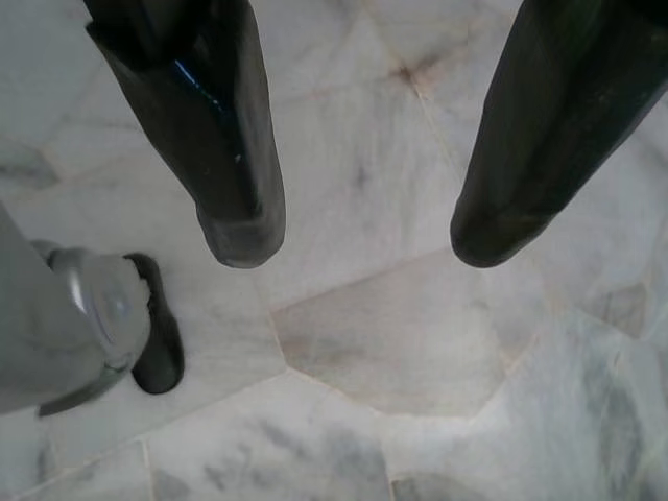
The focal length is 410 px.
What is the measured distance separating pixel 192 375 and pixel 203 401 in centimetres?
3.8

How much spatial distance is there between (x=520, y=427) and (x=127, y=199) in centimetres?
66.6

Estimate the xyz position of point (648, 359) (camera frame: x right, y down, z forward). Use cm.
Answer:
(50.7, 16.9, 66.2)

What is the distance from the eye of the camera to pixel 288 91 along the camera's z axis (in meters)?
0.639

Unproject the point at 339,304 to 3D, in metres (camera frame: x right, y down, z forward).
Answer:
(0.004, 0.072, 0.606)

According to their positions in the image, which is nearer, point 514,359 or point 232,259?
point 232,259

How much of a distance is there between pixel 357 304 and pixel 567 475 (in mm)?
408

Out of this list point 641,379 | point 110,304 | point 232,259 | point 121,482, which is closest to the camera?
point 232,259

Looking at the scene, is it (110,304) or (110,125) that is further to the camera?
(110,125)

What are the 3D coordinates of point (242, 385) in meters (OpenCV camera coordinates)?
(-0.130, 0.181, 0.570)

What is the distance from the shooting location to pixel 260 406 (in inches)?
22.38

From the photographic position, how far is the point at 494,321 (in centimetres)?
63.4

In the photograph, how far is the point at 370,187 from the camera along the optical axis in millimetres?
636

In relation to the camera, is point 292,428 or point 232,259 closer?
point 232,259

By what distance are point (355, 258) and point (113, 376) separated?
0.394 metres

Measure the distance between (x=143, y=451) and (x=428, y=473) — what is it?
0.393 m

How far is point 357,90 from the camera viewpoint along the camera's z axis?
25.82 inches

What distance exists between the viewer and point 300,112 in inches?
25.05

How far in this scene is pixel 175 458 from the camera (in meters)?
0.544

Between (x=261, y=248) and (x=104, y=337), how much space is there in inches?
8.64

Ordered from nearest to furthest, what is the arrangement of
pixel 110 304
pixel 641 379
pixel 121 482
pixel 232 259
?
pixel 232 259 < pixel 110 304 < pixel 121 482 < pixel 641 379

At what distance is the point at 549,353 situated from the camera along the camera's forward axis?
2.096 ft

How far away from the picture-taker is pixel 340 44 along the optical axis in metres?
0.666
